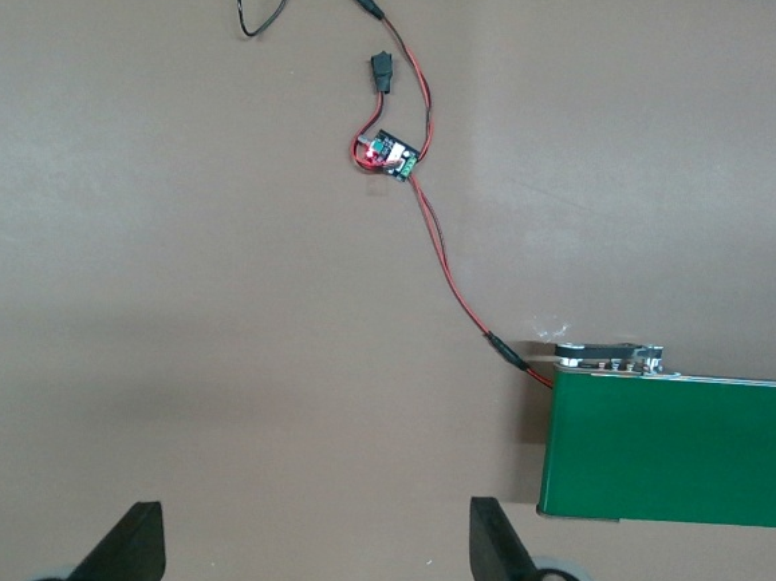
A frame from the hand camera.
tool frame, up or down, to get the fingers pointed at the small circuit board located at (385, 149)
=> up
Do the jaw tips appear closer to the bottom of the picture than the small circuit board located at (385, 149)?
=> yes
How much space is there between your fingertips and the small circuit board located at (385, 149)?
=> 43.9 cm
